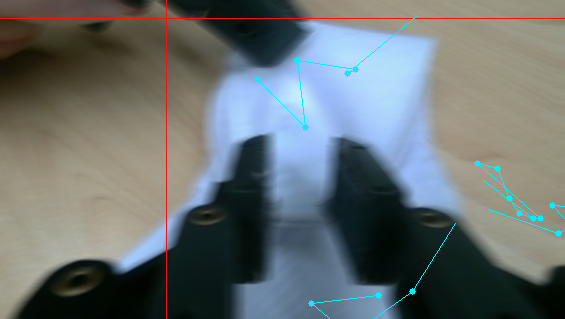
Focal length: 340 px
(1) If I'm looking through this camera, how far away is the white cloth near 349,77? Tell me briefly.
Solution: I'd estimate 0.12 m.
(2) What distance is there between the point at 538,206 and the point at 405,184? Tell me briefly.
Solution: My estimate is 0.05 m.
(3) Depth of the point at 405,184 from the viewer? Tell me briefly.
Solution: Somewhere near 0.12 m.
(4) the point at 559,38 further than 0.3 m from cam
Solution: no
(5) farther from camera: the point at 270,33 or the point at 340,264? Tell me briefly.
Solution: Looks like the point at 270,33.
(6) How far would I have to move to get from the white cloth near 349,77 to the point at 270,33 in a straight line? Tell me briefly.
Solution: Roughly 0.04 m.
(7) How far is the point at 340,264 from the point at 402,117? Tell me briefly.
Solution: Roughly 0.05 m.
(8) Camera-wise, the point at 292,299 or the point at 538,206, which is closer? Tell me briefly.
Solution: The point at 292,299, it seems.
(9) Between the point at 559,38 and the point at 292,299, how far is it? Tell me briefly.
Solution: Best guess: 0.18 m.
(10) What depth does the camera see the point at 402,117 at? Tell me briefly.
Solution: Approximately 0.12 m.
